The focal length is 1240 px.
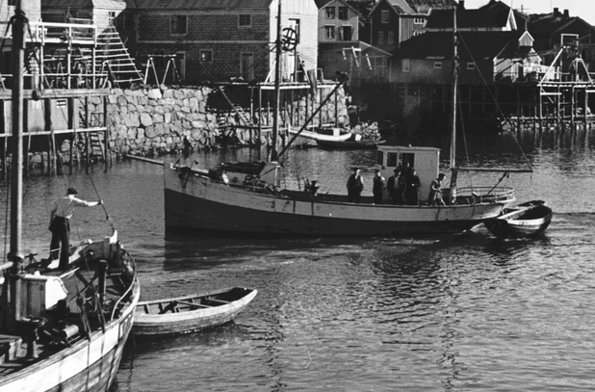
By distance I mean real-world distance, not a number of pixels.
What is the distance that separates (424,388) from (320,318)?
738cm

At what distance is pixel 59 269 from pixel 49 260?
325 mm

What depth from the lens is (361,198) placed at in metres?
48.7

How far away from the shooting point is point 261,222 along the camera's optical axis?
48.4 m

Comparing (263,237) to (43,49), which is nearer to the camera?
(263,237)

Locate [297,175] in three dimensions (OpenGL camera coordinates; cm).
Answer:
(-2, 106, -6490)

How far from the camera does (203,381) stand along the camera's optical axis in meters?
28.7

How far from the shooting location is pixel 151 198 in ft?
195

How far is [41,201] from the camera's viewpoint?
57.2 metres

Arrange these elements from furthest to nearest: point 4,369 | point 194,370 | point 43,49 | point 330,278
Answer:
point 43,49, point 330,278, point 194,370, point 4,369

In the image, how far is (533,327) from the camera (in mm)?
34261

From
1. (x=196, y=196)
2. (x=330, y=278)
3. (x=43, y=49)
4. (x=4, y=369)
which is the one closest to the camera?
(x=4, y=369)

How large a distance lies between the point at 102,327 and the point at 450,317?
40.6 ft

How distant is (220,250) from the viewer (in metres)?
45.3

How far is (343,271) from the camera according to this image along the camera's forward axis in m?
42.3

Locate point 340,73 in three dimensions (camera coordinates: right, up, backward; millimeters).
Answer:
(2060, 5885, -59424)

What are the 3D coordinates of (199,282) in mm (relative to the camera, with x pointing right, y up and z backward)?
(-3080, -2734, -39660)

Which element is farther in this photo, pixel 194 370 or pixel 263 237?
pixel 263 237

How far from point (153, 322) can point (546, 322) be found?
11.1 meters

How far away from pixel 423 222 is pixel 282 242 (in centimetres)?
573

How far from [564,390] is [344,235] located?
68.7 ft

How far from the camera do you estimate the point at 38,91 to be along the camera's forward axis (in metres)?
71.5

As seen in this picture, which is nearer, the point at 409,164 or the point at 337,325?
the point at 337,325
